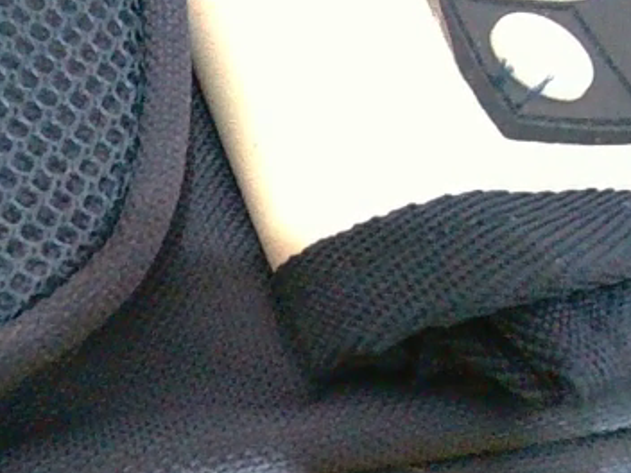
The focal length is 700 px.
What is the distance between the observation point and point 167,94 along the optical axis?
8.5cm

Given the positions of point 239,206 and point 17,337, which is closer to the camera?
point 17,337

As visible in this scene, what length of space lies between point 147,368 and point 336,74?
0.145 feet

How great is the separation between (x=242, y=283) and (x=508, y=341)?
31mm

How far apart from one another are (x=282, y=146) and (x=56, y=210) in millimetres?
29

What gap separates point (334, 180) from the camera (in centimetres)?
8.7

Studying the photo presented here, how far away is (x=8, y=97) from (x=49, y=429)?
0.121 ft

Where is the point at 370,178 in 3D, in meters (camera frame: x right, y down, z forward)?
(0.006, -0.007, 0.087)

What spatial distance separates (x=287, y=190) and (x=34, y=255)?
0.103 feet

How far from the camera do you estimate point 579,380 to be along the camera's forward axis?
0.241ft

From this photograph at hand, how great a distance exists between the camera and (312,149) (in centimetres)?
8.8

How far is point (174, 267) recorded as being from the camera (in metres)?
0.083

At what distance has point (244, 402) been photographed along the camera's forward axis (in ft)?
0.249

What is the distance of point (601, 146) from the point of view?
3.82 inches

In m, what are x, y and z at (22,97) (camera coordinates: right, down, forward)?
(-0.032, -0.015, 0.076)

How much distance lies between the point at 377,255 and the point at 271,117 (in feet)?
0.076

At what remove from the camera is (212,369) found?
7.8cm

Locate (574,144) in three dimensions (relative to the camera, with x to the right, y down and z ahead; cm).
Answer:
(3.3, -1.2, 9.6)

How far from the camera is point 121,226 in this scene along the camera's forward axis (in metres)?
0.076
